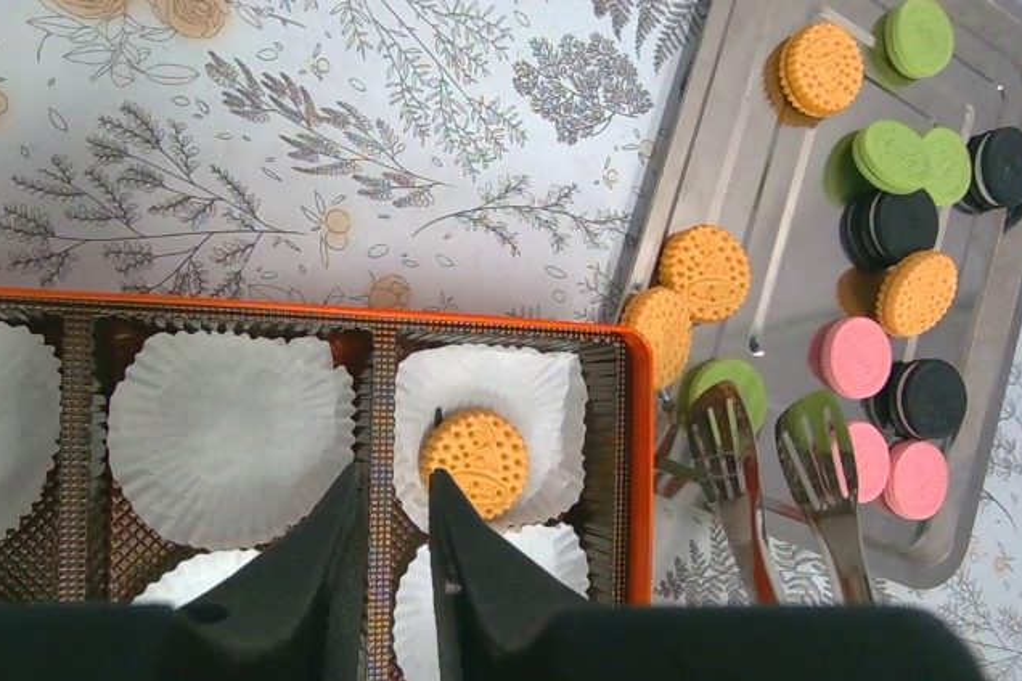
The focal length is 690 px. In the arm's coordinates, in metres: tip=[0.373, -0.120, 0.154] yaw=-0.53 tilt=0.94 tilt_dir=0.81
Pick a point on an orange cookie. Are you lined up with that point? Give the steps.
Orange cookie: at (474, 445)
Where the gripper would land if it went straight down: (302, 447)
Error right in the picture ~ 0.073 m
Error up in the picture ~ 0.000 m
Picture right, in the arm's axes = (cos(yaw), sin(yaw)) = (cos(-0.53), sin(-0.53)) = (0.863, -0.506)
Picture up, in the arm's axes = (-sin(yaw), cos(yaw)) = (0.506, 0.863)
Move = error right * picture right + error up * picture up = 0.073 * (0.863, -0.506) + 0.000 * (0.506, 0.863) = (0.063, -0.037) m
Goal = tip + move = (0.373, -0.120) + (0.063, -0.037) = (0.436, -0.157) m
Length of the move = sqrt(0.063**2 + (-0.037)**2) = 0.073 m
Lined up (within 0.02 m)? 0.073 >= 0.02, so no
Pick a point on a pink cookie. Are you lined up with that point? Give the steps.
Pink cookie: at (919, 474)
Where the gripper would land if it went straight down: (302, 447)
Error right in the picture ~ 0.346 m
Error up in the picture ~ -0.021 m
Picture right, in the arm's axes = (cos(yaw), sin(yaw)) = (cos(-0.53), sin(-0.53)) = (0.863, -0.506)
Picture up, in the arm's axes = (-sin(yaw), cos(yaw)) = (0.506, 0.863)
Move = error right * picture right + error up * picture up = 0.346 * (0.863, -0.506) + (-0.021) * (0.506, 0.863) = (0.288, -0.193) m
Goal = tip + move = (0.373, -0.120) + (0.288, -0.193) = (0.661, -0.313) m
Length of the move = sqrt(0.288**2 + (-0.193)**2) = 0.347 m
Lined up (within 0.02 m)? 0.347 >= 0.02, so no
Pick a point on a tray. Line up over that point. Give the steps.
Tray: at (754, 177)
Where the gripper would land if it went straight down: (302, 447)
Error right in the picture ~ 0.239 m
Error up in the picture ~ 0.139 m
Picture right, in the arm's axes = (cos(yaw), sin(yaw)) = (cos(-0.53), sin(-0.53)) = (0.863, -0.506)
Picture up, in the arm's axes = (-sin(yaw), cos(yaw)) = (0.506, 0.863)
Move = error right * picture right + error up * picture up = 0.239 * (0.863, -0.506) + 0.139 * (0.506, 0.863) = (0.277, -0.001) m
Goal = tip + move = (0.373, -0.120) + (0.277, -0.001) = (0.650, -0.121) m
Length of the move = sqrt(0.277**2 + (-0.001)**2) = 0.277 m
Lined up before the move (within 0.02 m)? 0.277 >= 0.02, so no
